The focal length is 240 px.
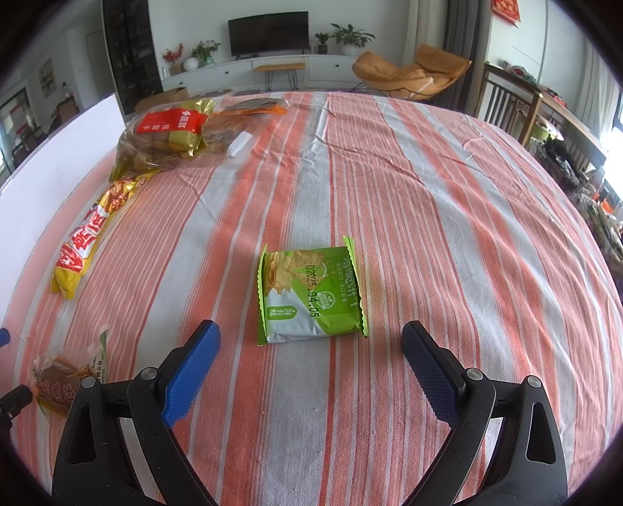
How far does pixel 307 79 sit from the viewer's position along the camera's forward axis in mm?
1975

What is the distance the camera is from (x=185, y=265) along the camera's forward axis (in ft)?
0.46

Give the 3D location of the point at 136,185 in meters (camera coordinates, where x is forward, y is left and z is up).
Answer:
(0.185, 0.169, 0.072)

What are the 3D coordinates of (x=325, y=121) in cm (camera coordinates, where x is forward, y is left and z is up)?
(26.7, -2.1, 17.1)

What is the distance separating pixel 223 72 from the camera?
193.8cm

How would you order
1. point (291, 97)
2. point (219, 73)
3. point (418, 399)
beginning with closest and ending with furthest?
point (418, 399) < point (291, 97) < point (219, 73)

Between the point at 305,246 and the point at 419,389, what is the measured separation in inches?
4.09

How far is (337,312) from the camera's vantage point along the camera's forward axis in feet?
0.37

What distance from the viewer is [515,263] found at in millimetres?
134

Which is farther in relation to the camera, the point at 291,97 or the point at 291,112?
the point at 291,97

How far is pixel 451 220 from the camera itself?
0.16 m

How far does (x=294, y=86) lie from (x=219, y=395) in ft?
8.85

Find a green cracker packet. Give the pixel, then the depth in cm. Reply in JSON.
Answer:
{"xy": [308, 289], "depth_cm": 11.9}

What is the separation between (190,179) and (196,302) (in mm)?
133

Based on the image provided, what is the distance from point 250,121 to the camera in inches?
9.42

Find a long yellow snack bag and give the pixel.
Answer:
[91, 237]

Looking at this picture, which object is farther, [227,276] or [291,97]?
[291,97]

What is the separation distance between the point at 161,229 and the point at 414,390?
7.77 inches

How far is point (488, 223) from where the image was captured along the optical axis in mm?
160
